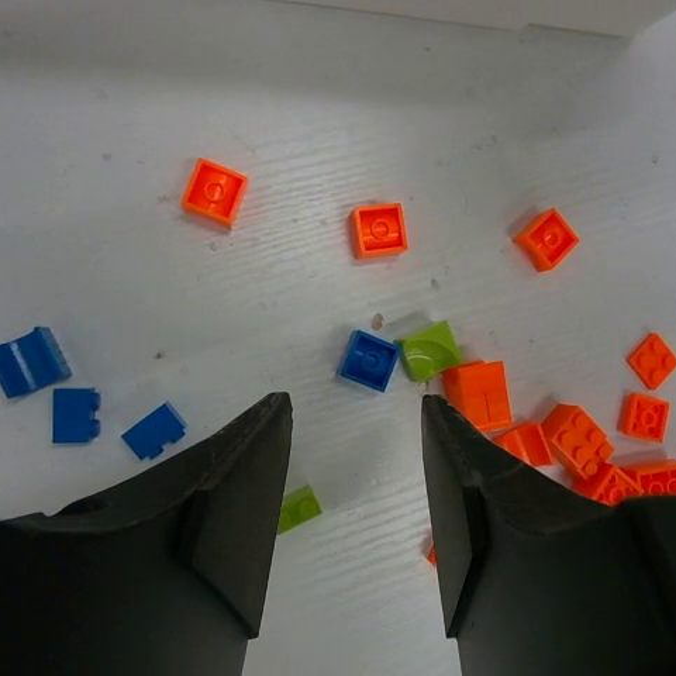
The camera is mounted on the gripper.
**How far are the pincers' tips from the small yellow-green plastic cube seen at column 430, row 351? Roughly is fine.**
around 4cm

**Would the gripper have to move left or right to meet the blue lego seen at column 161, row 428?**
left

**how much left or right till im lined up with the small blue plastic brick seen at column 26, row 365
Roughly is fine.**
left 10cm

